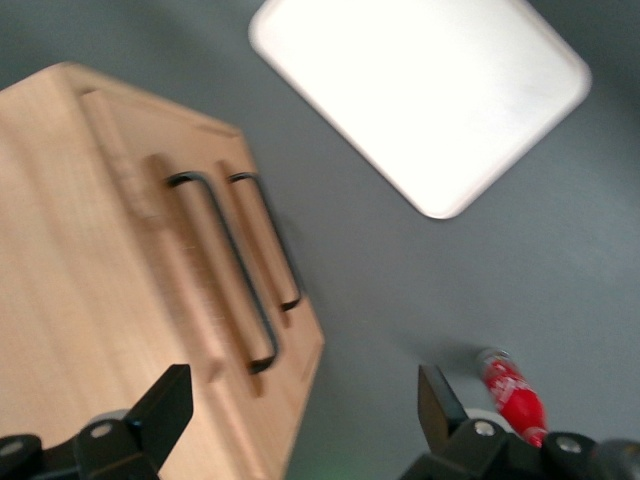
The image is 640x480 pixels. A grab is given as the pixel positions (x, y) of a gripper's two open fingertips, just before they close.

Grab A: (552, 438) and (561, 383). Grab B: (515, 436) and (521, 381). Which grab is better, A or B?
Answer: B

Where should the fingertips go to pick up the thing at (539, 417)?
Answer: [[485, 415], [562, 411]]

